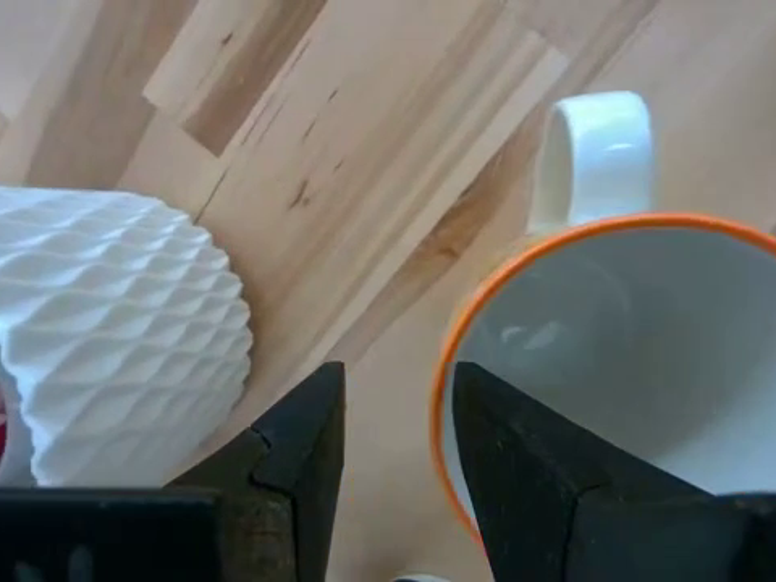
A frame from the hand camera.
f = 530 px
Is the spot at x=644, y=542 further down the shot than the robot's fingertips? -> yes
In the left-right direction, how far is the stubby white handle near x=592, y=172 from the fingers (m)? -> 0.039 m right
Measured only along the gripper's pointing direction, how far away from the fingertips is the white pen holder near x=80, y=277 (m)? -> roughly 0.034 m
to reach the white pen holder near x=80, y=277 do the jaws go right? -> no
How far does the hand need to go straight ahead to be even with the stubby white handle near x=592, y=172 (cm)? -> roughly 1.4 cm
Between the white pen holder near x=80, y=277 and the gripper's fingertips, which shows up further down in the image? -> the gripper's fingertips
